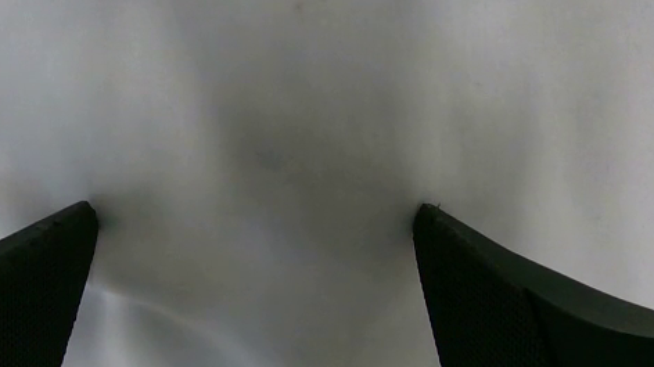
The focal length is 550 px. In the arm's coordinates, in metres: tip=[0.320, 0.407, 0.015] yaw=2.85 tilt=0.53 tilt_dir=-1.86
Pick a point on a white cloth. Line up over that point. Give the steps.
White cloth: at (244, 32)
Going straight down, the gripper lands at: (252, 215)
Gap right in the picture ≈ -0.001 m
Gap up in the picture ≈ 0.050 m
Picture right, in the arm's axes = (cos(yaw), sin(yaw)) = (cos(2.85), sin(2.85)) = (-0.958, 0.287)
Picture up, in the arm's axes = (-sin(yaw), cos(yaw)) = (-0.287, -0.958)
Move = gap right · picture right + gap up · picture up = -0.001 · (-0.958, 0.287) + 0.050 · (-0.287, -0.958) = (-0.013, -0.048) m
Goal = tip + move = (0.320, 0.407) + (-0.013, -0.048) = (0.307, 0.359) m
Distance to move = √((-0.013)² + (-0.048)²) = 0.050 m
Lined up to begin with (within 0.02 m)? 0.050 ≥ 0.02, so no
